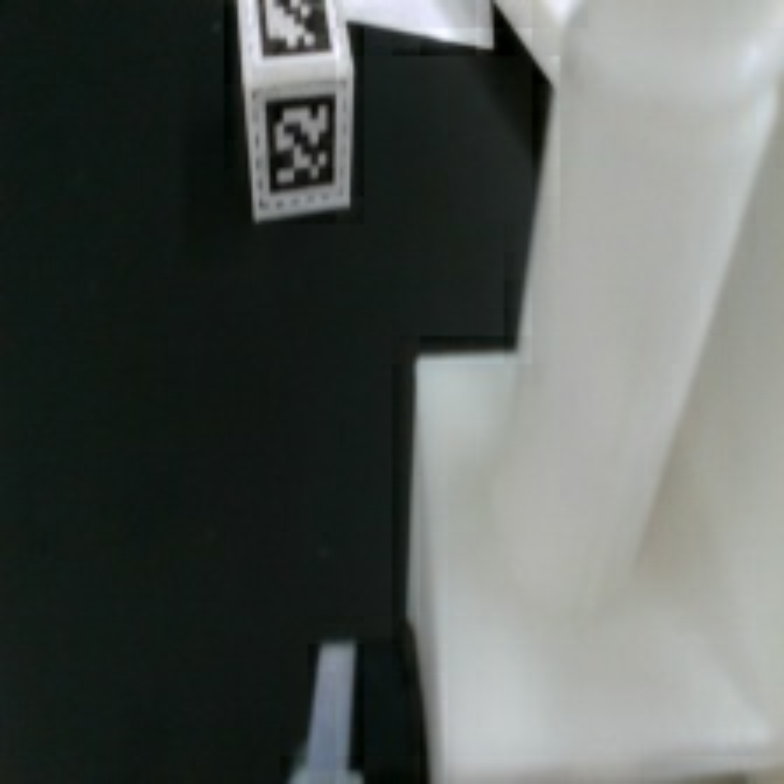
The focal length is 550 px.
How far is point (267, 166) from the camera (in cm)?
16.5
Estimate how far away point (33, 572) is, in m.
0.130
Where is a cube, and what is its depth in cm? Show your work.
Position in the image: (299, 68)
Edges: (248, 110), (352, 103)
Apparent size = sqrt((352 - 248)^2 + (110 - 103)^2) = 104 px
Actual size: about 2.9 cm
Distance = focal length * actual size / apparent size = 550 * 2.9 / 104 = 15.3 cm
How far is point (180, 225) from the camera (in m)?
0.170
